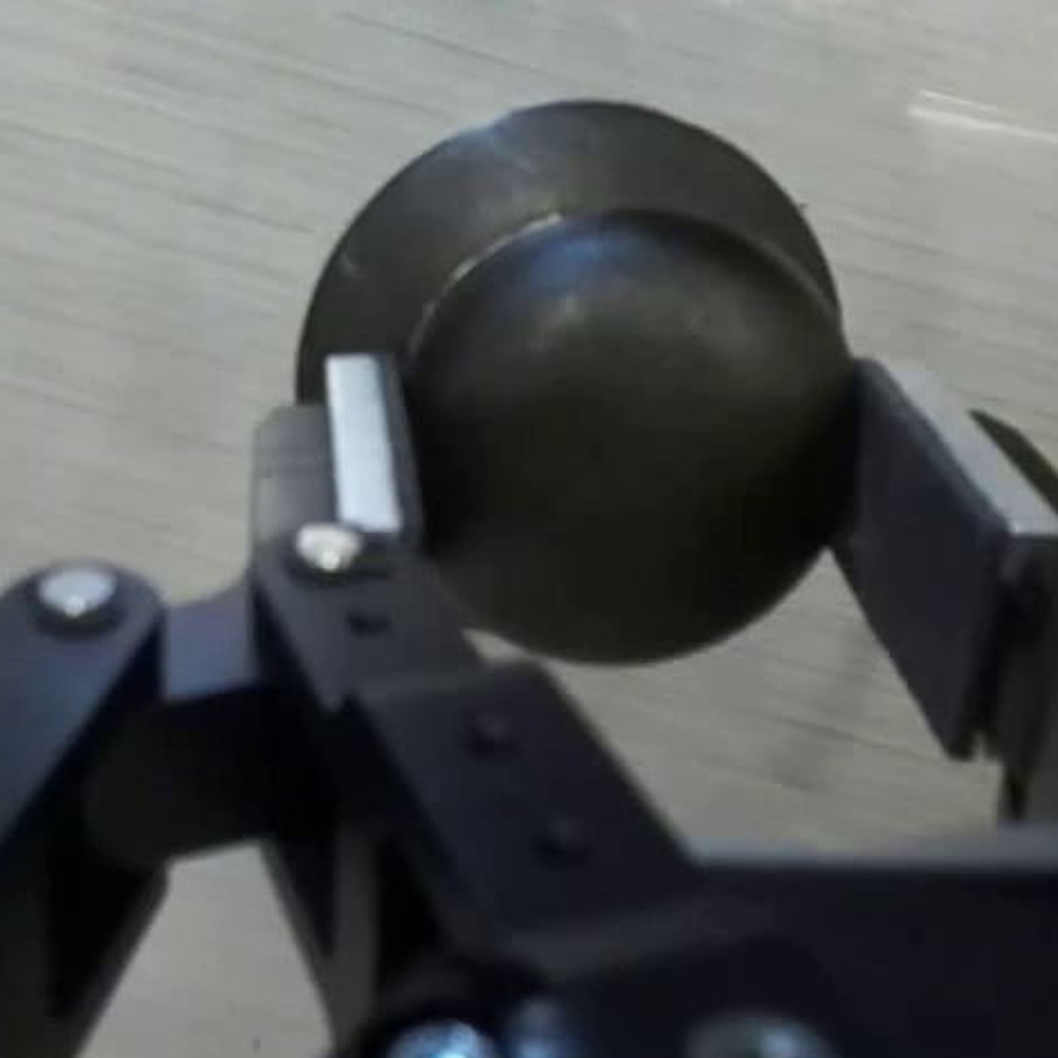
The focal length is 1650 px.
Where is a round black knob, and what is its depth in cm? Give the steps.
Position in the image: (630, 441)
Edges: (431, 149), (776, 604)
Apparent size = sqrt((776 - 431)**2 + (604 - 149)**2) = 571 px
True size ~ 5.7 cm
Distance = focal length * true size / apparent size = 1650 * 5.7 / 571 = 16.5 cm
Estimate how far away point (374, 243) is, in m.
0.171
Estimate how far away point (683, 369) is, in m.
0.154
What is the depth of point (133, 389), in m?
0.274
